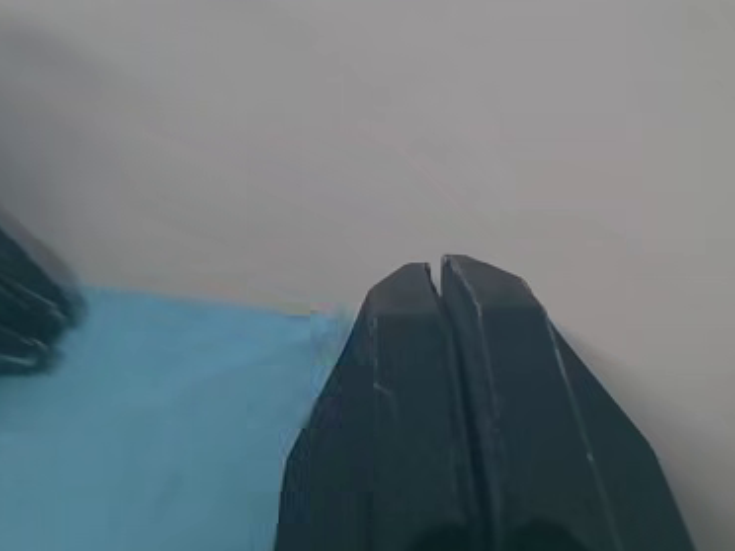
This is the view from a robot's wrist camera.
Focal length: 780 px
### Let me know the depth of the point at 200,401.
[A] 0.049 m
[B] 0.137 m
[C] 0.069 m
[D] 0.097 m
D

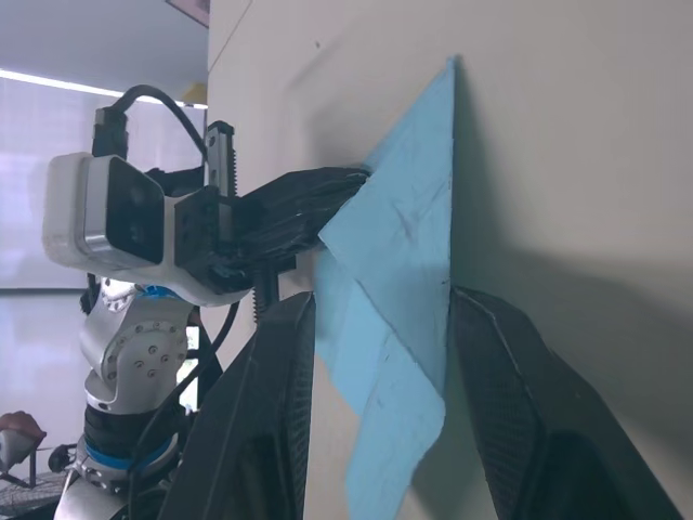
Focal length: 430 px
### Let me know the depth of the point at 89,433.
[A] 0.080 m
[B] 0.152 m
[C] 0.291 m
C

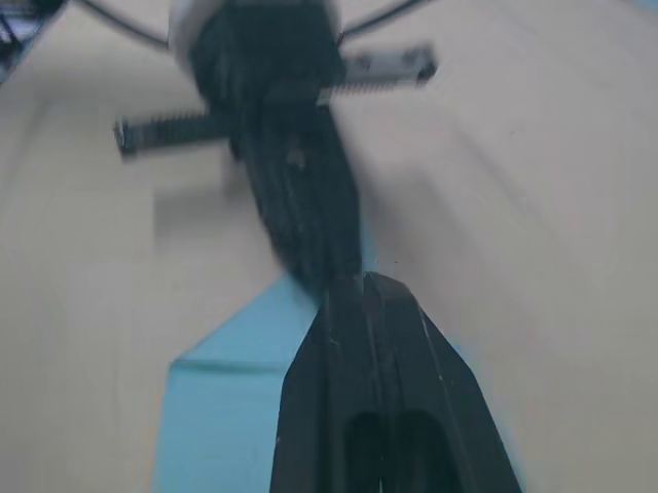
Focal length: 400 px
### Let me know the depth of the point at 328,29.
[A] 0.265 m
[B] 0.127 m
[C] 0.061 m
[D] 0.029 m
B

